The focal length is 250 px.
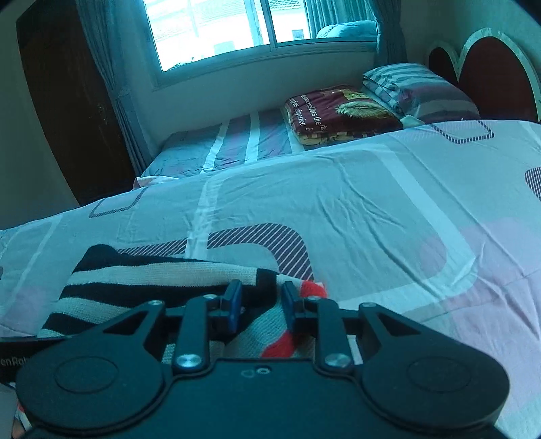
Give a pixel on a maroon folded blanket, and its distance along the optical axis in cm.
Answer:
(338, 111), 101.1 cm

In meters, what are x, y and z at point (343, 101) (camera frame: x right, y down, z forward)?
(0.390, -0.648, 1.102)

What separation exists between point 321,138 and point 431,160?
2.687 ft

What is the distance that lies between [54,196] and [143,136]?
118.5cm

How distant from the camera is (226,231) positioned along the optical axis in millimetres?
250

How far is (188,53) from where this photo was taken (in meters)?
1.453

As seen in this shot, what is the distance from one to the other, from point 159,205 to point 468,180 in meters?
0.396

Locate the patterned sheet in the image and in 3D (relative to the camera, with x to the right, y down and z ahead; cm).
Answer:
(372,209), at (10.3, -2.0, 22.7)

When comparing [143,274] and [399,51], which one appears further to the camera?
[399,51]

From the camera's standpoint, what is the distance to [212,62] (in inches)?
55.16

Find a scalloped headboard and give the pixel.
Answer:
[490,64]

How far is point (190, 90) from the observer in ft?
4.889

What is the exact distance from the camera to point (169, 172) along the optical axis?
1.121 meters

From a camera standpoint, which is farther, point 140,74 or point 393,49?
point 140,74

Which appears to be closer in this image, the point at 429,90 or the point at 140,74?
the point at 429,90

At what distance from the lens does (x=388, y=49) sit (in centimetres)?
123.7

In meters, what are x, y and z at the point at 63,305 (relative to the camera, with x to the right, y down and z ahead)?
(-0.138, 0.051, 0.124)

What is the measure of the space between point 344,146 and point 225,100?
1494mm

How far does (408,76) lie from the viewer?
3.284 feet

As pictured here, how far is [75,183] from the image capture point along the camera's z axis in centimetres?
184.4

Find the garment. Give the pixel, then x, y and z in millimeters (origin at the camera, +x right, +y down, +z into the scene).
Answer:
(142, 284), at (-77, 33, 140)
